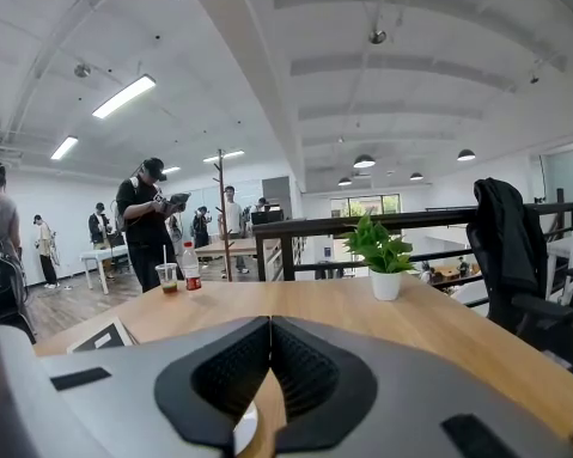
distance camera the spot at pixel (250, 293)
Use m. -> 0.72
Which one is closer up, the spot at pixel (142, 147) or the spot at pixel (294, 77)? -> spot at pixel (294, 77)
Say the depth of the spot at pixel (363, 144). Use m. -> 6.24
